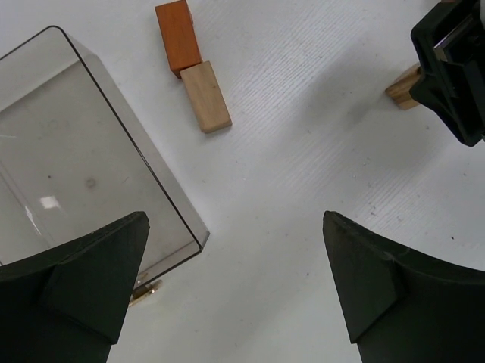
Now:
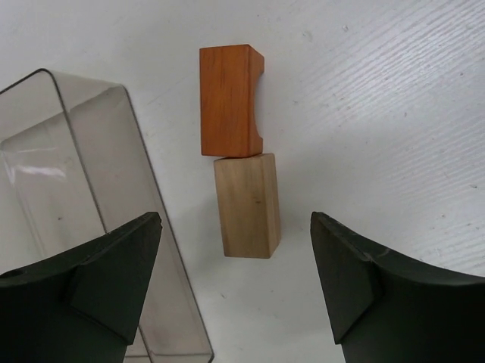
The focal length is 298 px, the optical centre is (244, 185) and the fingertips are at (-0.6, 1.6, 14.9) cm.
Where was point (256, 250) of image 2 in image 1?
[221, 117]
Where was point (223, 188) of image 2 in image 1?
[190, 85]
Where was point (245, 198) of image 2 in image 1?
[206, 86]
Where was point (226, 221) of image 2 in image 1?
[197, 106]
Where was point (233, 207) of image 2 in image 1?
[200, 94]
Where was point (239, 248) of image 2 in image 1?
[210, 121]
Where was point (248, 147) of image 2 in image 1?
[199, 57]
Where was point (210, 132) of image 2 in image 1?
[173, 54]
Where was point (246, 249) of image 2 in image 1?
[215, 120]
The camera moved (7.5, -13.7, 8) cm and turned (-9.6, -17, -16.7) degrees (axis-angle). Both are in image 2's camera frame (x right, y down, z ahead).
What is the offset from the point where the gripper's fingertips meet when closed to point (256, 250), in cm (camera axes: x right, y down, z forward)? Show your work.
Same point in image 1: (221, 117)
Lens distortion: small
With the camera's turn undone = (221, 117) rotated by (9.6, 17, 16.7) degrees = (341, 68)
Shift in y = 68 - 250 = -182 px
Pixels from centre = 68 - 185 = -117 px
Depth = (focal length × move down - pixels from centre × move ahead) / shift = (298 × (-13.7) - (-117) × 8) / (-182) = (-4082.6 - (-936)) / (-182) = -3146.6 / (-182) = 17.3 cm
Right of the camera = (x - centre x) × depth / focal length = (256 - 244) × 17.3 / 298 = 0.7 cm
Down from the camera = (y - centre y) × depth / focal length = (250 - 185) × 17.3 / 298 = 3.8 cm
From the fingertips = (right, down, depth) - fingertips = (0.7, 3.8, 17.3) - (-0.6, 1.6, 14.9) = (1.3, 2.2, 2.4) cm
Would closing now pinch that exact spot? no
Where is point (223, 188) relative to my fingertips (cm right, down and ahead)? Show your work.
Same point in image 1: (190, 85)
Lens distortion: small
With the camera's turn undone = (190, 85) rotated by (9.6, 17, 16.7) degrees = (319, 26)
Shift in y = 26 - 188 = -162 px
Pixels from centre = 26 - 185 = -159 px
Depth = (focal length × move down - pixels from centre × move ahead) / shift = (298 × (-13.7) - (-159) × 8) / (-162) = (-4082.6 - (-1272)) / (-162) = -2810.6 / (-162) = 17.3 cm
Right of the camera = (x - centre x) × depth / focal length = (223 - 244) × 17.3 / 298 = -1.2 cm
Down from the camera = (y - centre y) × depth / focal length = (188 - 185) × 17.3 / 298 = 0.2 cm
From the fingertips = (right, down, depth) - fingertips = (-1.2, 0.2, 17.3) - (-0.6, 1.6, 14.9) = (-0.6, -1.4, 2.4) cm
Would closing now pinch that exact spot? no
